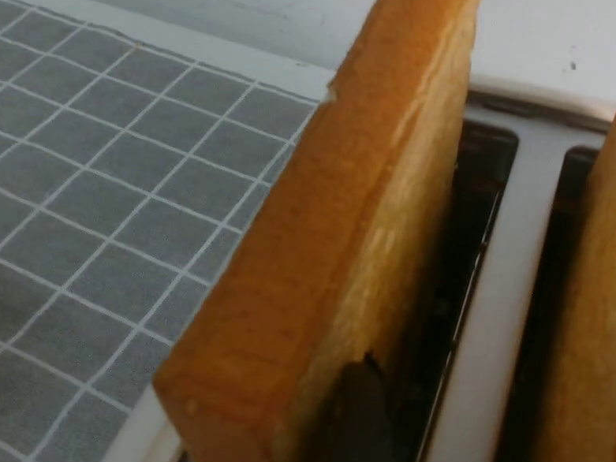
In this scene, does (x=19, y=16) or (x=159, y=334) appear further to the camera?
(x=19, y=16)

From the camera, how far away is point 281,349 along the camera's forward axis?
0.09 metres

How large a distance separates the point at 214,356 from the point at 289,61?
17.02 inches

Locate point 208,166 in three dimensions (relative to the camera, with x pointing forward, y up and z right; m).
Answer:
(0.432, 0.039, -0.060)

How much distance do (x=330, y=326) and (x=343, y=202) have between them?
2.0 centimetres

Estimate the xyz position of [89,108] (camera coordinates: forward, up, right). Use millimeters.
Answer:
(471, 82, -146)

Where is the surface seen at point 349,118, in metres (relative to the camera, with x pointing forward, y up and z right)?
(0.117, 0.018, 0.007)

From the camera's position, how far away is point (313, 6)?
47.7cm

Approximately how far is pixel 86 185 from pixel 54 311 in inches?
3.62

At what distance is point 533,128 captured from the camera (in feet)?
0.65

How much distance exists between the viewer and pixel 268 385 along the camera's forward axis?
0.09 metres

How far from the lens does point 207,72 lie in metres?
0.50

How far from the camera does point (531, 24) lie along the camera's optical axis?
0.40 metres

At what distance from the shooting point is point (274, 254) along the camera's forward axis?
9.9cm

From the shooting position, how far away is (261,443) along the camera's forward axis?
0.274ft

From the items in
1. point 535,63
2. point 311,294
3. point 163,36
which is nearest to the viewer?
point 311,294

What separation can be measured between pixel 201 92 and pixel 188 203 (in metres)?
0.11

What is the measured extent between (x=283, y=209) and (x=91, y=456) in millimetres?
239

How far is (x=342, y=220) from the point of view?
103mm

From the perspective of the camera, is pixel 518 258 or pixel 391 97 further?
pixel 518 258

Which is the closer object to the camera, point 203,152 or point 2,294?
point 2,294

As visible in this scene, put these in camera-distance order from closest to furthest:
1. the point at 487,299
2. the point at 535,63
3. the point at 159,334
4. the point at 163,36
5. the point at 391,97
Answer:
the point at 391,97 → the point at 487,299 → the point at 159,334 → the point at 535,63 → the point at 163,36
